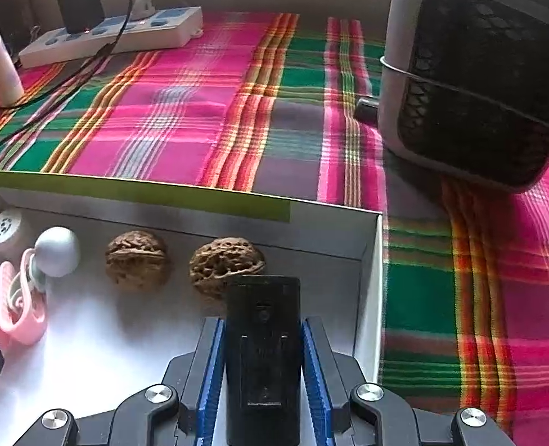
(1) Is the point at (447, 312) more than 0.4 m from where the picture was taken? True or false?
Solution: False
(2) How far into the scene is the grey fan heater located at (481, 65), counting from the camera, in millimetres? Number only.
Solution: 135
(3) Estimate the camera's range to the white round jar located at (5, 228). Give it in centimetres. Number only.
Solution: 15.3
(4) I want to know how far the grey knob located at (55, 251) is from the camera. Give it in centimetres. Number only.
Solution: 14.2
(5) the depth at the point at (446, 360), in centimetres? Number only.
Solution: 13.0
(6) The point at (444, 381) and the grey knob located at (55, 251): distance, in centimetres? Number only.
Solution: 18.7
